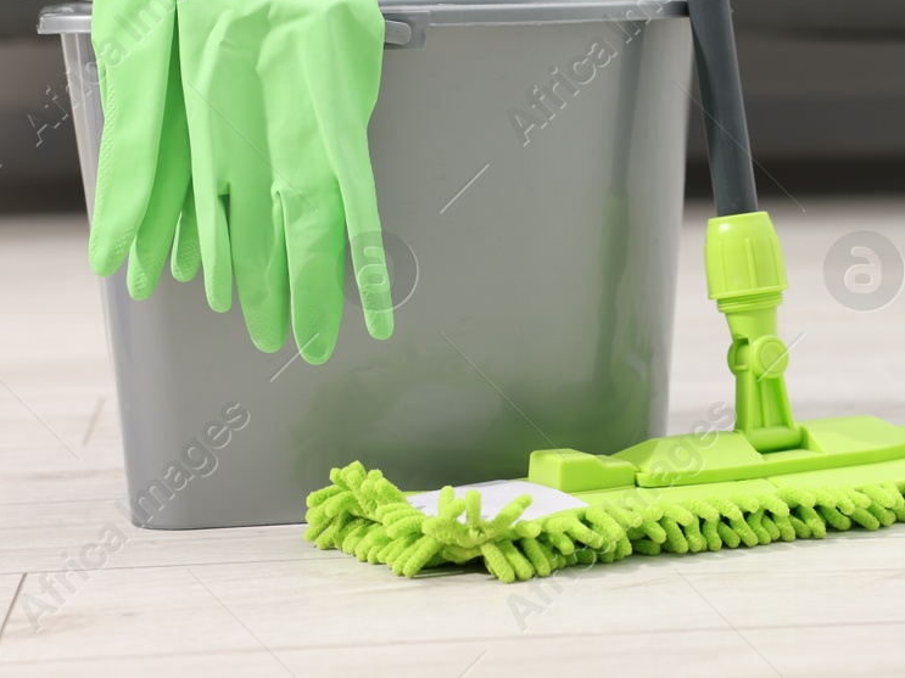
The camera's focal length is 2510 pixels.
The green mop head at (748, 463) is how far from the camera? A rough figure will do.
Roughly 115 centimetres
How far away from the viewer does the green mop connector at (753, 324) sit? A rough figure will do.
Roughly 119 centimetres
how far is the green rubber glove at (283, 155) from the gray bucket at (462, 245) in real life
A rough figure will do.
Roughly 10 centimetres
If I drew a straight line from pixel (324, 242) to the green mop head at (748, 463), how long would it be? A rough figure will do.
Roughly 22 centimetres
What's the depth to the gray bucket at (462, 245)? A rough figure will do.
Roughly 115 centimetres
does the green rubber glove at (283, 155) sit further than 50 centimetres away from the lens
Yes
